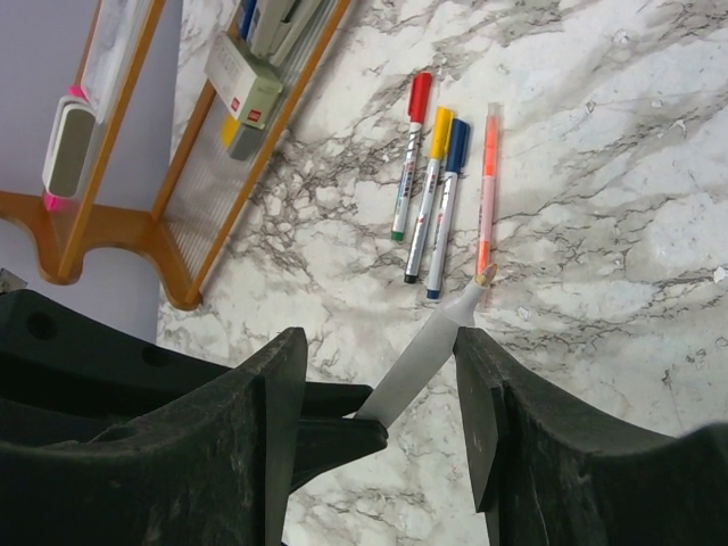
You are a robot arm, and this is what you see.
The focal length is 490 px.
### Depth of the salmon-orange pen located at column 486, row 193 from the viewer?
36 centimetres.

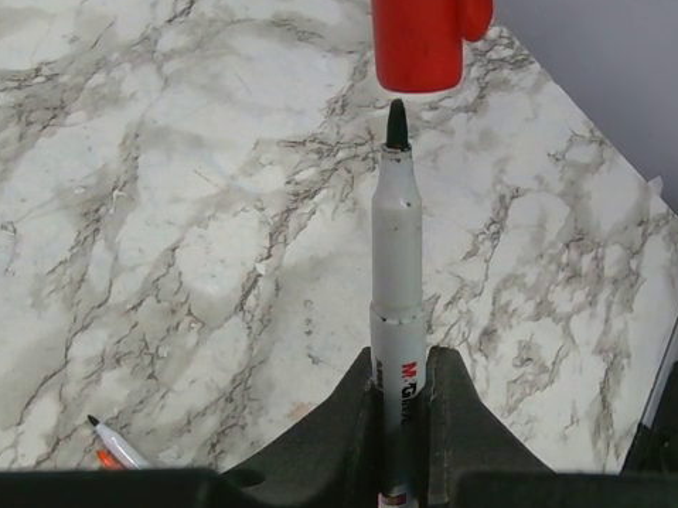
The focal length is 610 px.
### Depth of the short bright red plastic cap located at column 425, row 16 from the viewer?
7 centimetres.

